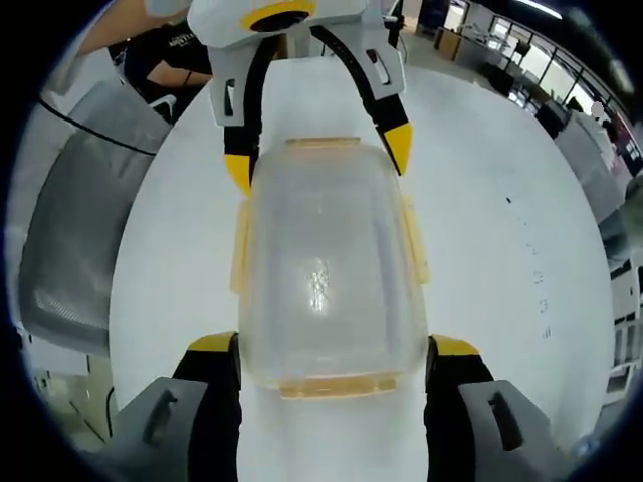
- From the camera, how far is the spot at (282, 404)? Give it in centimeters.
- 14.5 cm.
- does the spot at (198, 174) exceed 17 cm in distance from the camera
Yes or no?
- Yes.
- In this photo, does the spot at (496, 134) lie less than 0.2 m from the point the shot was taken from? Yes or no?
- No.
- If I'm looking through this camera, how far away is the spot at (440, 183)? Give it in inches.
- 9.4 in.
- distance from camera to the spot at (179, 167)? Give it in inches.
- 9.9 in.
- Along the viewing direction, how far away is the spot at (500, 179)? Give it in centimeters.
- 25.4 cm.
